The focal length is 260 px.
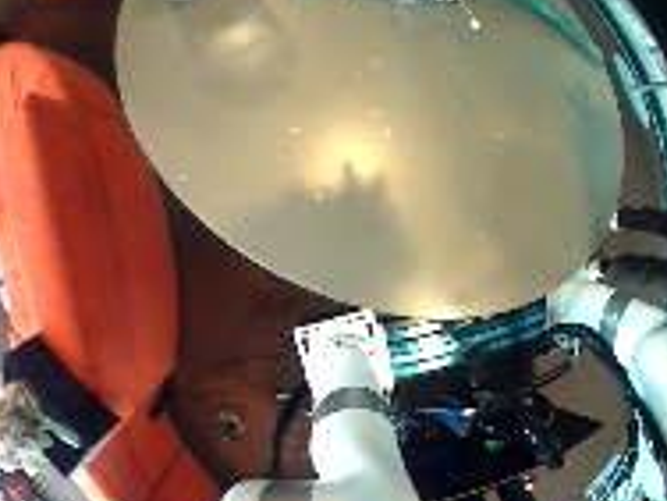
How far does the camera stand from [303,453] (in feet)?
3.649

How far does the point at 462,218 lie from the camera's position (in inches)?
12.85

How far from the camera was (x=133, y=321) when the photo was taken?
674 mm

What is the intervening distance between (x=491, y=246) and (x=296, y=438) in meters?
1.232

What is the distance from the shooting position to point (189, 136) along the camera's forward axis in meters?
0.296

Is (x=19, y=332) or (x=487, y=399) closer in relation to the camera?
(x=487, y=399)

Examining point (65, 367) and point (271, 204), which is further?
point (65, 367)

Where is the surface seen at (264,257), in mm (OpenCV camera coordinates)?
(-84, 8, 322)

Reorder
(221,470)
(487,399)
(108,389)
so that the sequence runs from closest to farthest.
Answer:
(487,399), (108,389), (221,470)

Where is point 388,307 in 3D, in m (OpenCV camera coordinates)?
(0.071, 0.069, 0.335)

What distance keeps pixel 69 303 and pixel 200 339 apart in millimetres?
677

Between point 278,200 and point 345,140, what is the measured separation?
0.106m

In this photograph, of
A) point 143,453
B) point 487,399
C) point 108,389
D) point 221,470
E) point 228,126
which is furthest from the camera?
point 221,470

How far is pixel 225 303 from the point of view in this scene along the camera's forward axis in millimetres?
1037

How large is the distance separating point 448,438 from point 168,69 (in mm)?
777

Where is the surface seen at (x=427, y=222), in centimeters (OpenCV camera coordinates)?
(11.3, -3.5, 32.5)

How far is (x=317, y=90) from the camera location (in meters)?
0.299

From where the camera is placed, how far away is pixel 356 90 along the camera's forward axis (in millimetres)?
301

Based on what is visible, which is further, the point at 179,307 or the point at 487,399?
the point at 179,307

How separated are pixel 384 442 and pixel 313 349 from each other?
202 mm

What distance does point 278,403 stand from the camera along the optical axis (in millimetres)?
1115

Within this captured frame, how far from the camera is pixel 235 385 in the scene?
3.580ft

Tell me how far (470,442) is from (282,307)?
2.673ft
